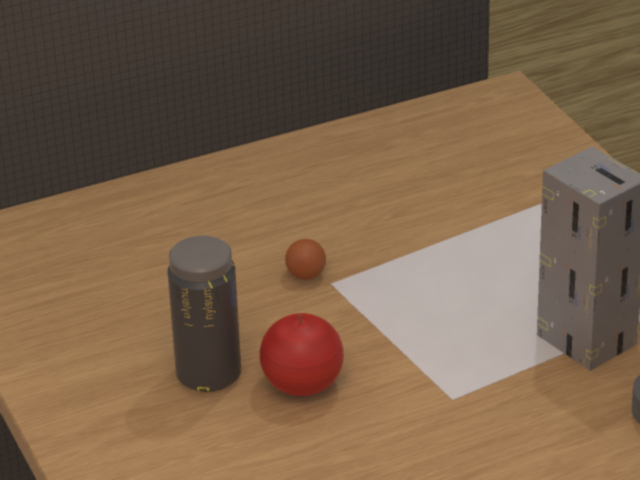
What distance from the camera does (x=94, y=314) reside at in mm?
2238

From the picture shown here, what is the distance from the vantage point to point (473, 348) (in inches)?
85.59

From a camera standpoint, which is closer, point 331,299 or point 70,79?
point 331,299

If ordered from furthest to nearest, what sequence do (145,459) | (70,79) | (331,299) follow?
(70,79) > (331,299) > (145,459)

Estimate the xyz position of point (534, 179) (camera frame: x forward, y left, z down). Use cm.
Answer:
(242.0, -23.8, -6.7)

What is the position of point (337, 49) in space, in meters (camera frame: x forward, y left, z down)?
(2.606, -0.021, -0.228)

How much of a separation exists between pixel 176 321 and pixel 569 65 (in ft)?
7.369

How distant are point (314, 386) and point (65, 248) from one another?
1.270ft

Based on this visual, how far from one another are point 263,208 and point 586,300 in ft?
1.443

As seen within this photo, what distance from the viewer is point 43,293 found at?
7.449 feet

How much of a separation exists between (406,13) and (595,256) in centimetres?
65.0

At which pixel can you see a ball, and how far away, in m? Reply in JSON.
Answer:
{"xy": [305, 259], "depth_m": 2.250}

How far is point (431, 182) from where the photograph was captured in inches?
95.30

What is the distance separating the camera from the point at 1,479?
8.971 ft

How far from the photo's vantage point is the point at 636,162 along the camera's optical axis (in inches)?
154.50

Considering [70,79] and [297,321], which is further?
[70,79]

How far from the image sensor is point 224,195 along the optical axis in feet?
7.909

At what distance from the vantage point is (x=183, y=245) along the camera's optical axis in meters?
2.077
